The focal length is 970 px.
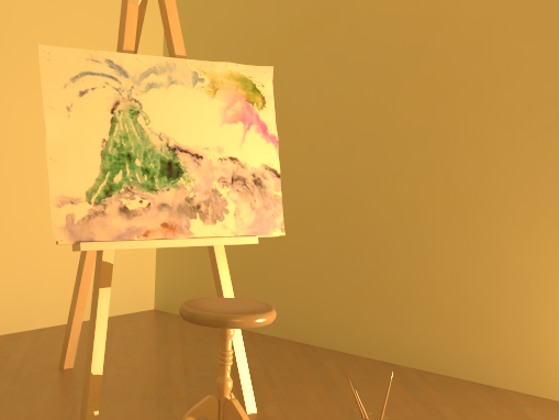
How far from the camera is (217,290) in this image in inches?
159

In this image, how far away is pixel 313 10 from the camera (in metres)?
5.26

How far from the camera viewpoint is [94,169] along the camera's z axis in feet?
11.9

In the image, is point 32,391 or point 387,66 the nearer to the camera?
point 32,391

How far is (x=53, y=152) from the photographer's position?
11.6 feet

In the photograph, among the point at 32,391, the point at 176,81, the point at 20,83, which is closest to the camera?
the point at 176,81

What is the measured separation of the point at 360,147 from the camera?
16.8ft

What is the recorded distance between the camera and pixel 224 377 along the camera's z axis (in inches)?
138

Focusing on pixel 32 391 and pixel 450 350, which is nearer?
pixel 32 391

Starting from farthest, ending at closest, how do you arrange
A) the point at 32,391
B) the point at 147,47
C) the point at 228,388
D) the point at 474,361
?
the point at 147,47, the point at 474,361, the point at 32,391, the point at 228,388

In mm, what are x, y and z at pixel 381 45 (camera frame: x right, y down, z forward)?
(518, -828, 5008)

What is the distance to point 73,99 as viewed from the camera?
3623 mm

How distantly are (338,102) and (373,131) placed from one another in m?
0.27

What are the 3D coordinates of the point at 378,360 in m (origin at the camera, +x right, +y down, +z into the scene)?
(0.52, 0.79, 5.09)

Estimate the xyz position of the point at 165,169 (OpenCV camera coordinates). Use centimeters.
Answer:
(-45, -15, 383)

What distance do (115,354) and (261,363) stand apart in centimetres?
74

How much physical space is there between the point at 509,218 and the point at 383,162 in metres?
0.74

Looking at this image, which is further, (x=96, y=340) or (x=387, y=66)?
(x=387, y=66)

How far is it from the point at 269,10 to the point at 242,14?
0.64ft

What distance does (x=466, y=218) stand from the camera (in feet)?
15.6

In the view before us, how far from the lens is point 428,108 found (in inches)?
191

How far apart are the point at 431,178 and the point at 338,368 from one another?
106 centimetres

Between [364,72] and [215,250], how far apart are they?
5.11 feet
